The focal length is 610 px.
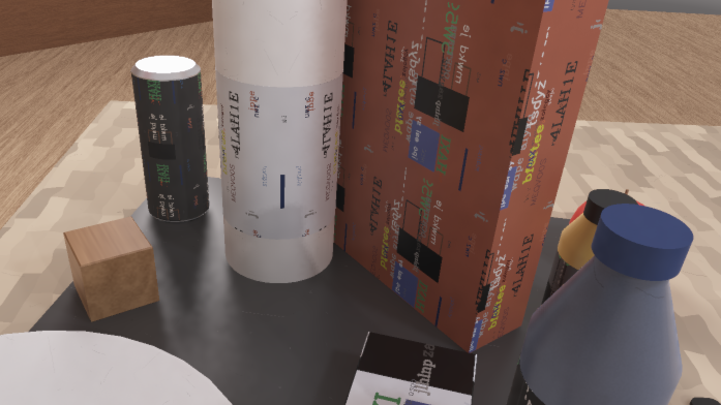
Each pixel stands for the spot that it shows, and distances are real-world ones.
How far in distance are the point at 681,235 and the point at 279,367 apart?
0.257 meters

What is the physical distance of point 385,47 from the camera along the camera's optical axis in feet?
1.312

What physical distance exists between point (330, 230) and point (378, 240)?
39mm

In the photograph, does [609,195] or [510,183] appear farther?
[609,195]

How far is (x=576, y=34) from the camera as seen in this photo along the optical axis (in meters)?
0.324

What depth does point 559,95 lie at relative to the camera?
33.9 centimetres

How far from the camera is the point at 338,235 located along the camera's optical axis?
50.6 cm

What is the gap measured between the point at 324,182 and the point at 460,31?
149mm

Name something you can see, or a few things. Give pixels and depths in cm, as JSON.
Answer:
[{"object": "bottle", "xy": [598, 357], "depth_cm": 21.6}, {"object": "cube", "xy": [112, 268], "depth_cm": 39.9}, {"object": "can", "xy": [172, 136], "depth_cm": 48.2}]

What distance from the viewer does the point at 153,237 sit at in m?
0.504

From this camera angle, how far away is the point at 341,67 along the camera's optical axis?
416 millimetres

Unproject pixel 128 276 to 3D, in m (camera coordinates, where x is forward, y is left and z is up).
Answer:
(0.409, 0.158, -0.050)

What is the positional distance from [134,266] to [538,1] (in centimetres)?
29.8

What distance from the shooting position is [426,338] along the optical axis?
0.419 m

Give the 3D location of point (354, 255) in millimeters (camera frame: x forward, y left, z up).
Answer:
(495, 5, -44)

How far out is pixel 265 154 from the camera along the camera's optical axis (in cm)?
40.9
